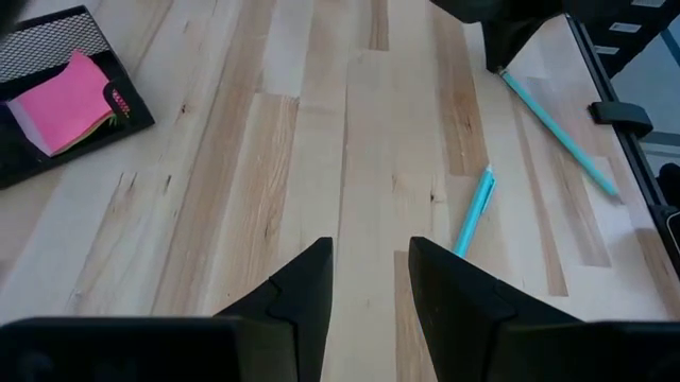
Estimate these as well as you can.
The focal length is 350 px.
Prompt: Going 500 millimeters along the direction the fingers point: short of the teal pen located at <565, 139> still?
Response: No

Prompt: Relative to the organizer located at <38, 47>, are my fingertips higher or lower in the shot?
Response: Lower

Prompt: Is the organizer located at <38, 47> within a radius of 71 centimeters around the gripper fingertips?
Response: Yes

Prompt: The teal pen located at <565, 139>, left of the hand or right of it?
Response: right

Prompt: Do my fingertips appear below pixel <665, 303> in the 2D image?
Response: No

